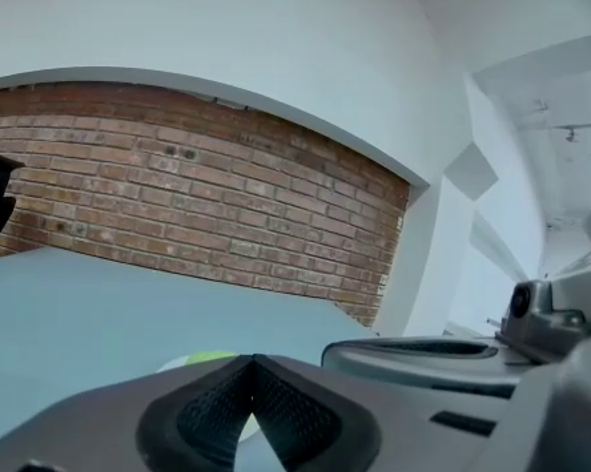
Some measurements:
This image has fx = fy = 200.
Find the depth of the spot at pixel (361, 168). Answer: 902 mm
How far apart are the spot at pixel (361, 168) and the spot at pixel (254, 73) in real space, point to point? Answer: 577 mm
Does the spot at pixel (75, 270) or the spot at pixel (418, 226) sit farther from the camera? Answer: the spot at pixel (418, 226)
